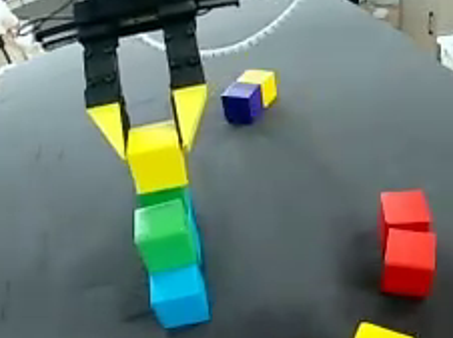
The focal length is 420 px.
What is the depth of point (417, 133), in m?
0.367
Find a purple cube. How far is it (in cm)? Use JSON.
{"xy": [241, 101], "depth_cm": 40.2}
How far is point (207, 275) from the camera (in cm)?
29.1
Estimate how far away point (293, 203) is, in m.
0.328
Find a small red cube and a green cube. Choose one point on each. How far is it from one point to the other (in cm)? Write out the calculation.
Small red cube: pixel (409, 251), depth ≈ 23.9 cm
Green cube: pixel (161, 227), depth ≈ 24.4 cm
Gap in the image plane ≈ 14.9 cm
Depth gap = 24.4 - 23.9 = 0.5 cm
Distance = √(gap in the image plane² + depth gap²) = √(14.9² + 0.5²) = 14.9 cm
